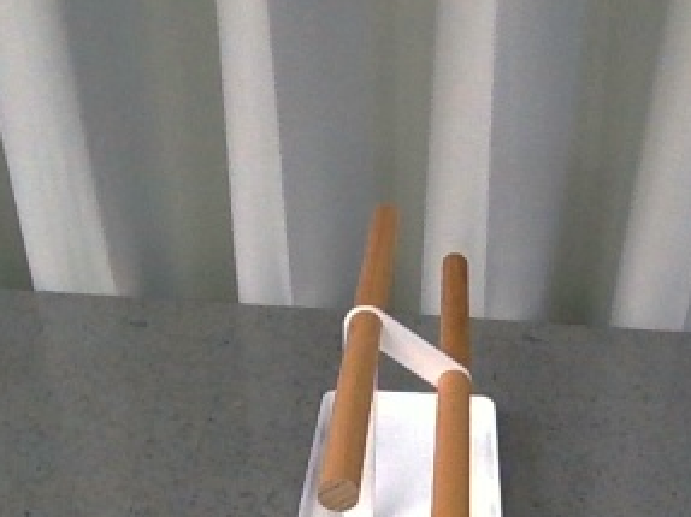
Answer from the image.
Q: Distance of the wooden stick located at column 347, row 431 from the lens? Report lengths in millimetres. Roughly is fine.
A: 359 millimetres.
